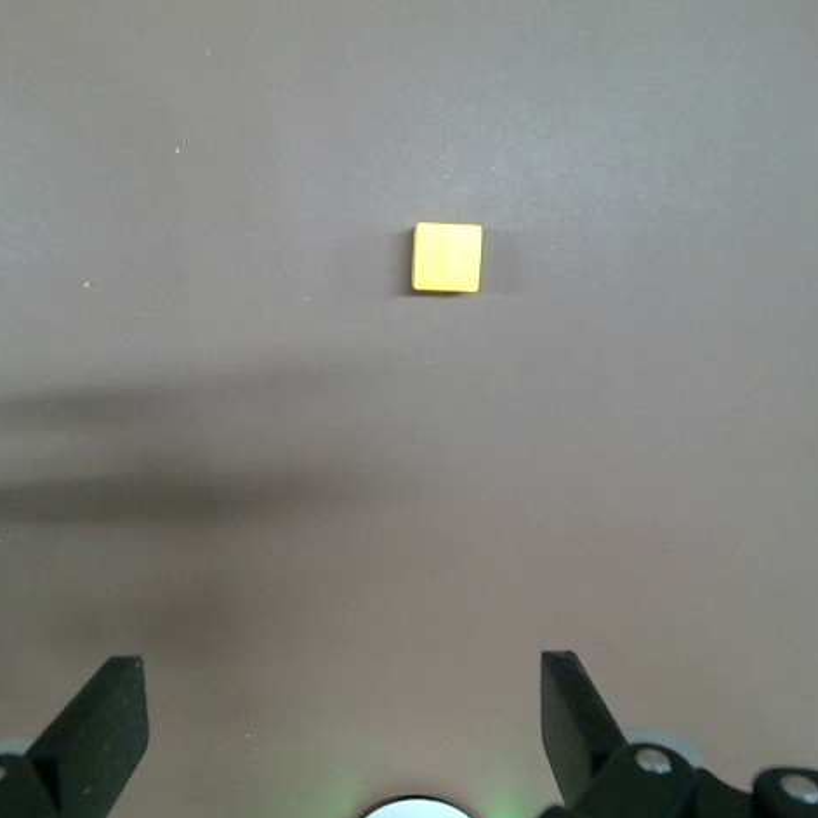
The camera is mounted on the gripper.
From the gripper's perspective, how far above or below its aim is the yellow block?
14.9 centimetres up

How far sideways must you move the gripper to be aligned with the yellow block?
5.9 centimetres to the right

